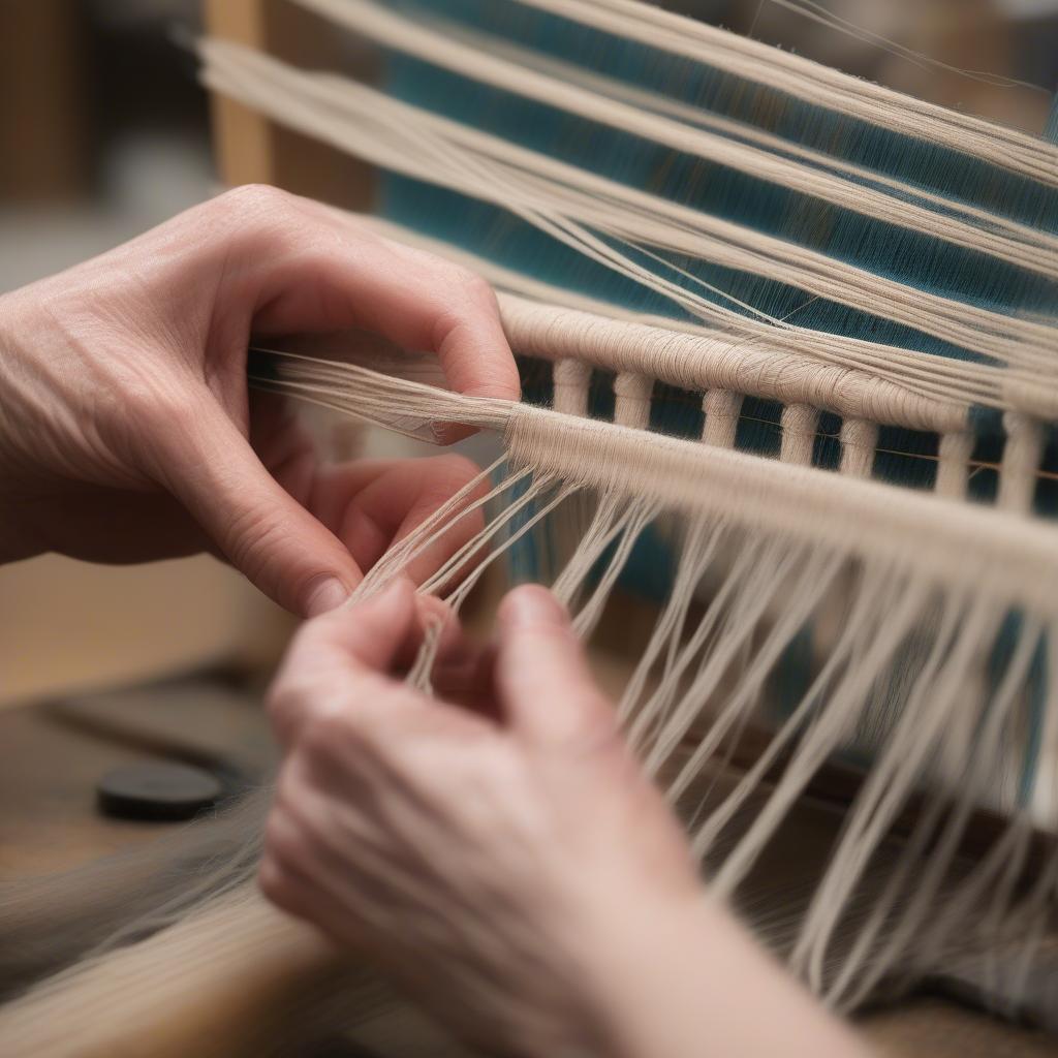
- object length the black disc object at column 157, row 790: 0.045 m.
- the black disc object at column 157, row 790 z-depth: 0.604 m.
